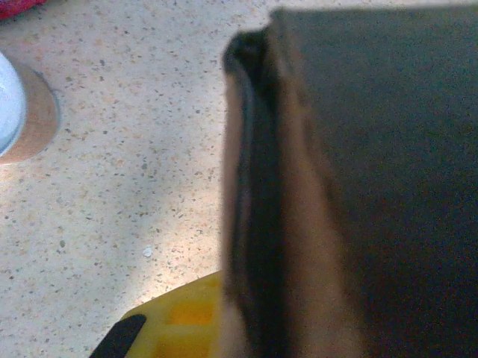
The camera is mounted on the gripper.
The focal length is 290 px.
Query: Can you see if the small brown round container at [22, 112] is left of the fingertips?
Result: Yes
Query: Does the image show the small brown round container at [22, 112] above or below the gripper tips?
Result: Above
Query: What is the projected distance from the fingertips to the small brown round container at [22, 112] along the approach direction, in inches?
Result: Approximately 3.3 inches
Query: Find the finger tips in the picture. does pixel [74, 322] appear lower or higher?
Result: Lower
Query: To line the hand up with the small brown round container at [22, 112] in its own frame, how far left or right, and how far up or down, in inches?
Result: Left: 4.7 inches; up: 1.4 inches
